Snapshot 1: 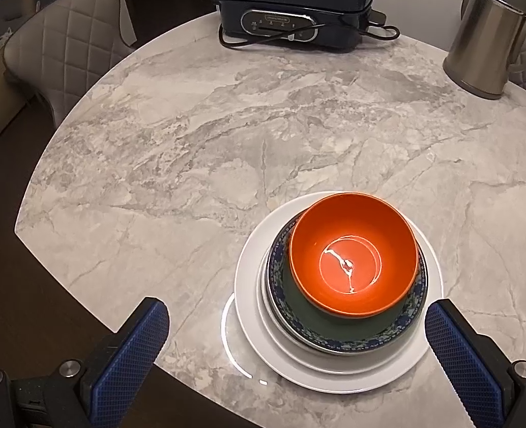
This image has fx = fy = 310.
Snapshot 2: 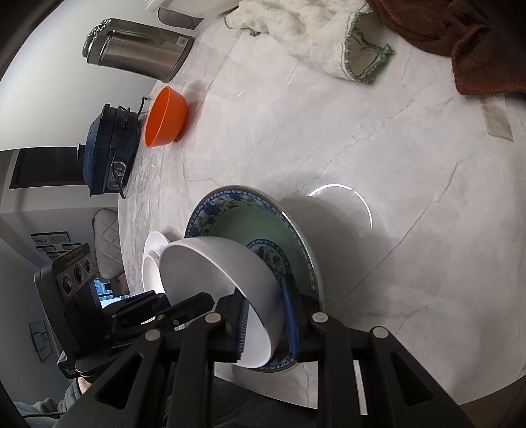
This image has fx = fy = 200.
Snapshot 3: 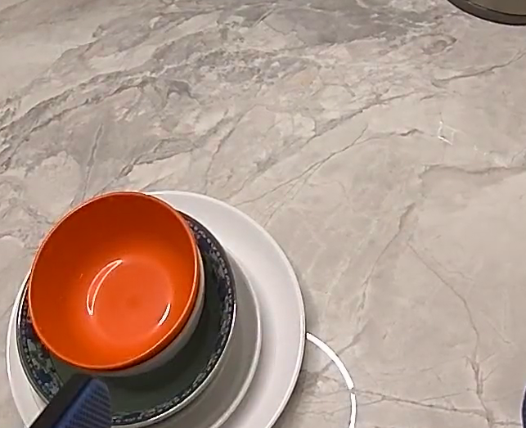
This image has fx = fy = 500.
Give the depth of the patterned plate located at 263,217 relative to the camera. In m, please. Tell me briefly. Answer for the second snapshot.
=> Somewhere near 0.16 meters.
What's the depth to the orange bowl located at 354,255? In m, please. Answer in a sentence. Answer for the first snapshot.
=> The camera is 0.30 meters from the orange bowl located at 354,255.
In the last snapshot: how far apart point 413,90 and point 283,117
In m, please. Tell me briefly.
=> Around 0.13 meters.
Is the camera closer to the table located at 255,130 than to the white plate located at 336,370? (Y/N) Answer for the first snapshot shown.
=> N
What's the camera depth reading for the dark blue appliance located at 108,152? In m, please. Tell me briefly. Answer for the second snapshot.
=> Looks like 0.45 meters.
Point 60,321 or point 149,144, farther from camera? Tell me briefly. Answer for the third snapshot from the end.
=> Farther: point 60,321
